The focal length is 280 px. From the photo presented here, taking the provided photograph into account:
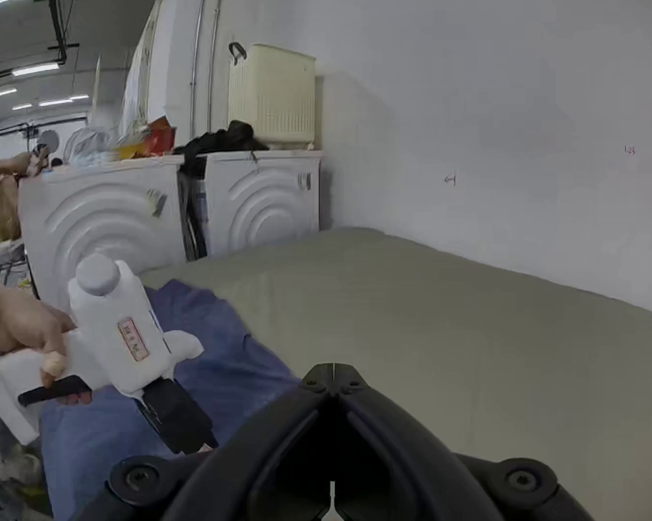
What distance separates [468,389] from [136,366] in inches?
16.42

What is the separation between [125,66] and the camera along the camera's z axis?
224.6 cm

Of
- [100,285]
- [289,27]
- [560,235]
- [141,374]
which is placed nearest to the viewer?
[100,285]

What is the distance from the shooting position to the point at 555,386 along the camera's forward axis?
0.309m

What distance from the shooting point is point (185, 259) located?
2.989 feet

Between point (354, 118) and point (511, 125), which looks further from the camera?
point (354, 118)

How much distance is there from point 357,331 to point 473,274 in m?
0.481

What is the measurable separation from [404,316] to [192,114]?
174.5 cm

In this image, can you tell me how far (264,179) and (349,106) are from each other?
1.796 ft

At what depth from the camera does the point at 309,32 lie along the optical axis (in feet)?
3.942

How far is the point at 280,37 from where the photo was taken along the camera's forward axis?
4.489 feet

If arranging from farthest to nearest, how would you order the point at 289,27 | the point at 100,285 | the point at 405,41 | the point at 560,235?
the point at 289,27 > the point at 405,41 > the point at 560,235 > the point at 100,285

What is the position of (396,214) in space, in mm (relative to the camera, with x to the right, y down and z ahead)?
(300, -194, 1148)

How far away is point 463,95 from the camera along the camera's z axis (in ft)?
2.605

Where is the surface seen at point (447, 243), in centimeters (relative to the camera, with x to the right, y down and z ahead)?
(47.1, -6.2, 100.7)

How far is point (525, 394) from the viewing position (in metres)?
0.310

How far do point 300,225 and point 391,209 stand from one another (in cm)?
41.5

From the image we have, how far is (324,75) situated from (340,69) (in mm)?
111

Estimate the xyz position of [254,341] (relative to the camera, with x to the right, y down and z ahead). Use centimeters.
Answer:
(-12.4, 14.0, 45.7)

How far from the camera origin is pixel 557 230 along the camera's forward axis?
0.685m

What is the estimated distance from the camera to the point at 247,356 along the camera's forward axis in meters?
0.423

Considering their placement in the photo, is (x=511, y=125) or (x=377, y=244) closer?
(x=511, y=125)

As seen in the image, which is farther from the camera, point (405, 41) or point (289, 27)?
point (289, 27)
